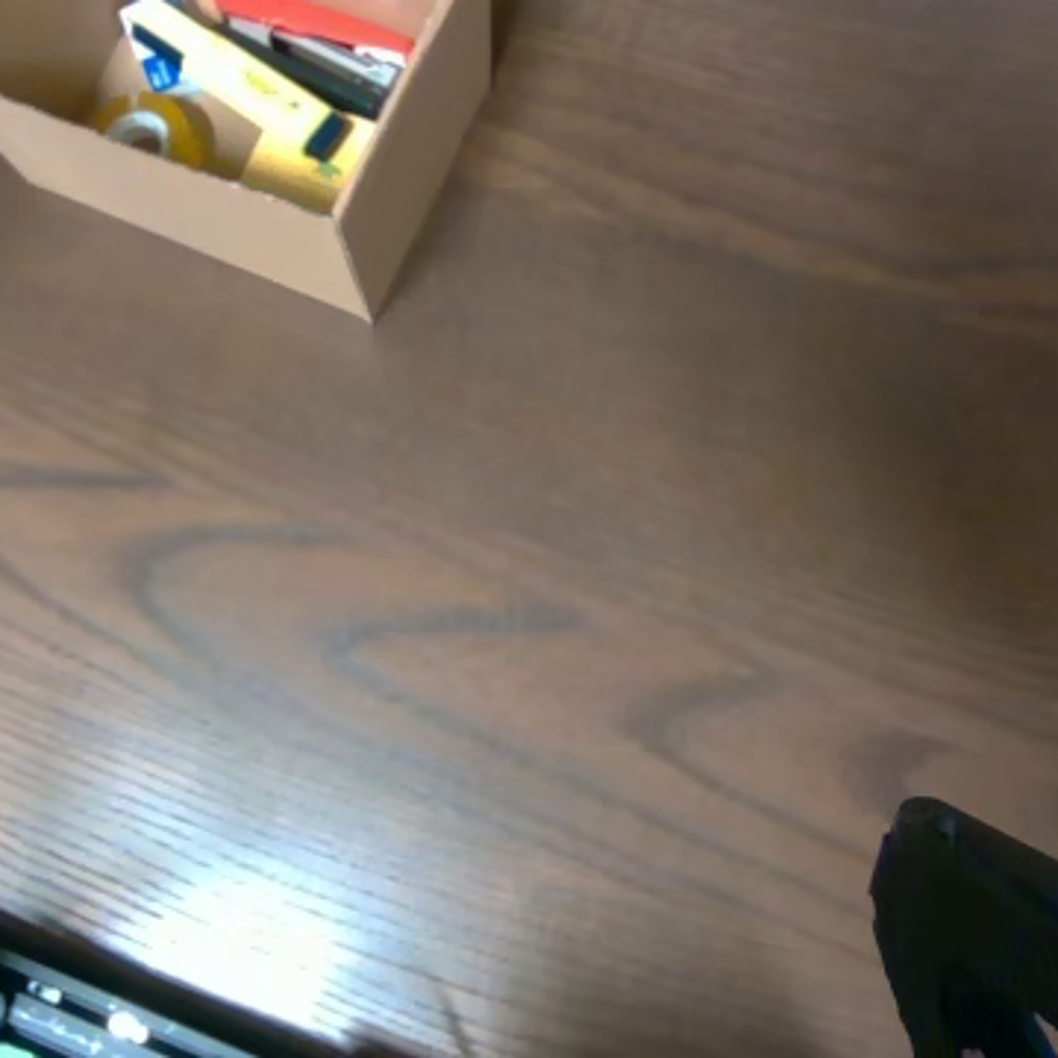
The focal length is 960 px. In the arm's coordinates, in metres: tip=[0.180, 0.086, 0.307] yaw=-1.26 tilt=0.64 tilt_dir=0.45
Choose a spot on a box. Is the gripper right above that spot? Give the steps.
Box: at (24, 57)
Where the gripper would land: (481, 756)
Gap right in the image ≈ -0.196 m
Gap up in the image ≈ 0.298 m
Image right, in the arm's axes = (cos(yaw), sin(yaw)) = (cos(-1.26), sin(-1.26)) = (0.306, -0.952)
Image up, in the arm's axes = (-sin(yaw), cos(yaw)) = (0.952, 0.306)
Move = gap right × image right + gap up × image up = -0.196 × (0.306, -0.952) + 0.298 × (0.952, 0.306) = (0.224, 0.278) m
Target = tip + move = (0.180, 0.086) + (0.224, 0.278) = (0.404, 0.364) m
Length of the move = √(0.224² + 0.278²) = 0.357 m
Lined up (within 0.02 m)? 0.357 ≥ 0.02, so no
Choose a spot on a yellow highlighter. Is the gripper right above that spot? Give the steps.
Yellow highlighter: at (312, 136)
Where the gripper would land: (481, 756)
Gap right in the image ≈ -0.073 m
Gap up in the image ≈ 0.273 m
Image right, in the arm's axes = (cos(yaw), sin(yaw)) = (cos(-1.26), sin(-1.26)) = (0.306, -0.952)
Image up, in the arm's axes = (-sin(yaw), cos(yaw)) = (0.952, 0.306)
Move = gap right × image right + gap up × image up = -0.073 × (0.306, -0.952) + 0.273 × (0.952, 0.306) = (0.238, 0.153) m
Target = tip + move = (0.180, 0.086) + (0.238, 0.153) = (0.418, 0.239) m
Length of the move = √(0.238² + 0.153²) = 0.283 m
Lined up (within 0.02 m)? 0.283 ≥ 0.02, so no
